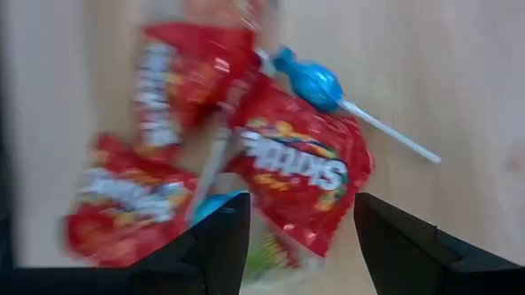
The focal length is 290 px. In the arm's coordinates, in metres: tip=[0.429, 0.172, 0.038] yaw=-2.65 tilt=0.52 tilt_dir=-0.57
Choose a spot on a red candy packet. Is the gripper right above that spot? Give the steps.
Red candy packet: at (304, 164)
Going straight down, the gripper lands at: (321, 203)
Offset right in the image ≈ -0.006 m
Offset up in the image ≈ 0.018 m
Image right, in the arm's axes = (cos(yaw), sin(yaw)) = (cos(-2.65), sin(-2.65)) = (-0.882, -0.472)
Image up, in the arm's axes = (-sin(yaw), cos(yaw)) = (0.472, -0.882)
Move = offset right · image right + offset up · image up = -0.006 · (-0.882, -0.472) + 0.018 · (0.472, -0.882) = (0.014, -0.013) m
New position = tip + move = (0.429, 0.172) + (0.014, -0.013) = (0.443, 0.159) m
Distance to move = √(0.014² + (-0.013)²) = 0.019 m
Lined up (within 0.02 m)? 0.019 < 0.02, so yes
